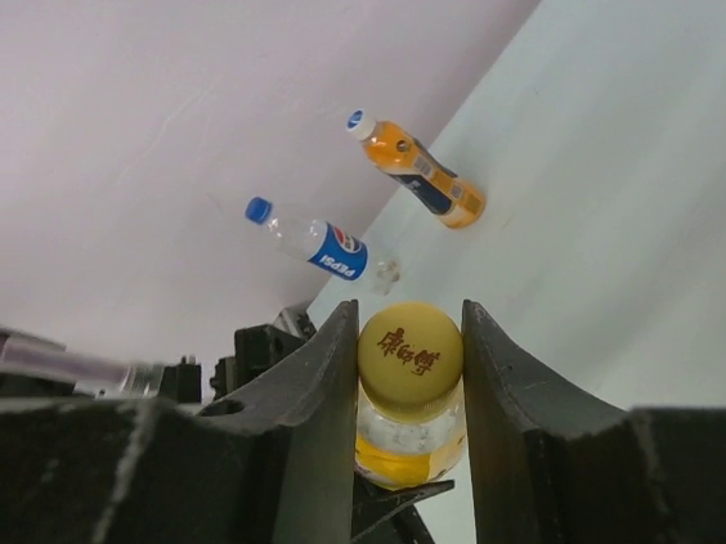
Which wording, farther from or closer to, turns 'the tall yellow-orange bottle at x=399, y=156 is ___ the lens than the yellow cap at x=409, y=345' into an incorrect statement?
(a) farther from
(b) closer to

b

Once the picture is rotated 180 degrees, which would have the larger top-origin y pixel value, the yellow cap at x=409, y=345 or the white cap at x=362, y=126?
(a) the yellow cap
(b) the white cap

b

